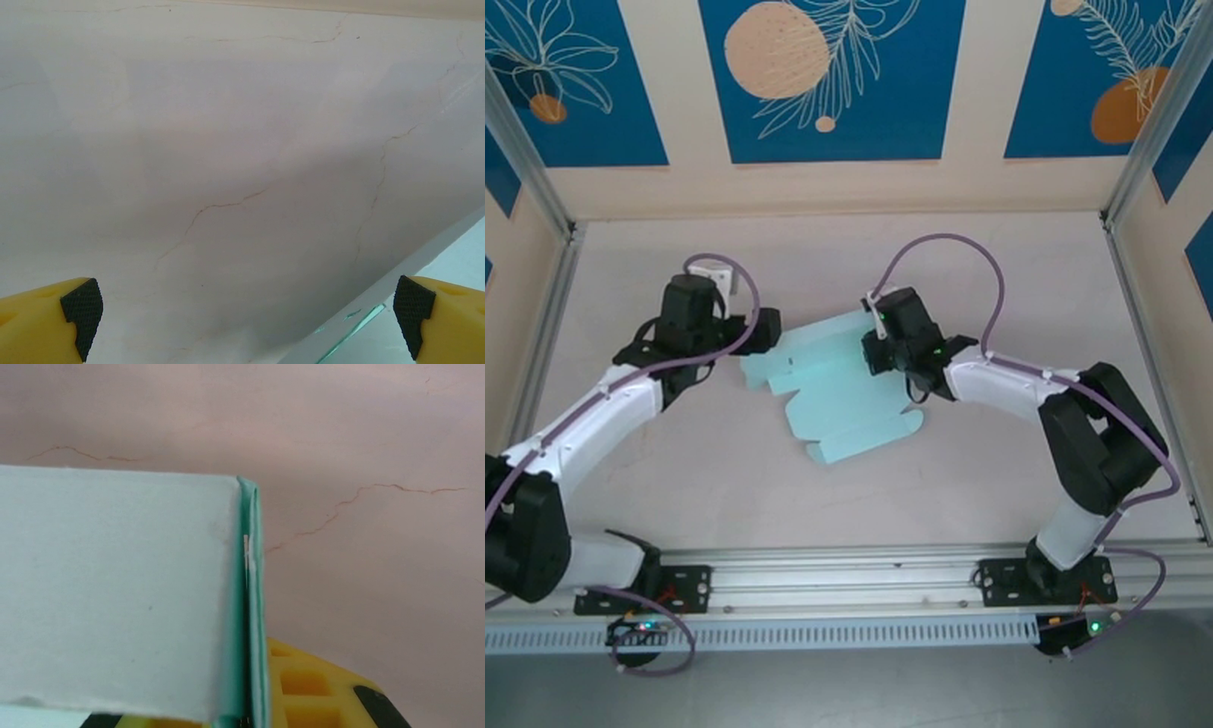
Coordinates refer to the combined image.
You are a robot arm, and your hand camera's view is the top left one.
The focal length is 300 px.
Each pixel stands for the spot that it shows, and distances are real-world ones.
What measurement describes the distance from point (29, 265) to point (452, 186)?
43.5 centimetres

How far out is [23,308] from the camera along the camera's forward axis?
0.233ft

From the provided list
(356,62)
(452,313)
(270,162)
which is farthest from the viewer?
(356,62)

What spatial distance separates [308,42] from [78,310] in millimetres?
421

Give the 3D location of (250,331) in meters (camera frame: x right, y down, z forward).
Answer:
(0.006, 0.121, 0.239)

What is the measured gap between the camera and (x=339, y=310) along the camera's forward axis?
261mm

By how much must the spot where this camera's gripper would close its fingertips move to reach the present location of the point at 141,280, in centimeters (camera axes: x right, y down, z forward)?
(-8.3, 4.5, 14.5)

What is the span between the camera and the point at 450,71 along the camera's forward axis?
44.9cm

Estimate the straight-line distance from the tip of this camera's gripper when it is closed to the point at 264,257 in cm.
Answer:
17.8

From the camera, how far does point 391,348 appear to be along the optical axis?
0.25m

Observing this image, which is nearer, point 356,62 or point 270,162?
point 270,162

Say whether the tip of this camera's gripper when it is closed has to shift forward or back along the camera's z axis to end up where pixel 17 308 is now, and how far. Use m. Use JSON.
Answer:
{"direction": "back", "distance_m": 0.022}

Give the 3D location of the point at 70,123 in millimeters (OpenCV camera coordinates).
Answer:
(-166, -55, 284)

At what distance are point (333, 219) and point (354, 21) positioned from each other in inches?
13.07

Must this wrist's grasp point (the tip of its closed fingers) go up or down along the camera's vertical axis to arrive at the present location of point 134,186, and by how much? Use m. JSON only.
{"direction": "up", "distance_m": 0.030}

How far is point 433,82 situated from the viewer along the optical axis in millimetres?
430

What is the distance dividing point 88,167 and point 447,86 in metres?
0.49

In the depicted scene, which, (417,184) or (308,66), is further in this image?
(308,66)

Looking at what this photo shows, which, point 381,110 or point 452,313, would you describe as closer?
point 452,313

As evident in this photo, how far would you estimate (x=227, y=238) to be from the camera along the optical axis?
268 mm

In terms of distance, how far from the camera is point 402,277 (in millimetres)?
91

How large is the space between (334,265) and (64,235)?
9.31 inches

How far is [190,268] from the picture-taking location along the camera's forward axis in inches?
9.87

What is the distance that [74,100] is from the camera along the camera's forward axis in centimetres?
29.6

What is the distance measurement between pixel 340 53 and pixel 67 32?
342mm

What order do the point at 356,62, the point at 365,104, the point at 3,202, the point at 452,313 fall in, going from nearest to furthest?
the point at 452,313 < the point at 3,202 < the point at 365,104 < the point at 356,62

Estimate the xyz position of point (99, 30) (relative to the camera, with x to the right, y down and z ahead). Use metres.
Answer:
(-0.165, -0.174, 0.340)
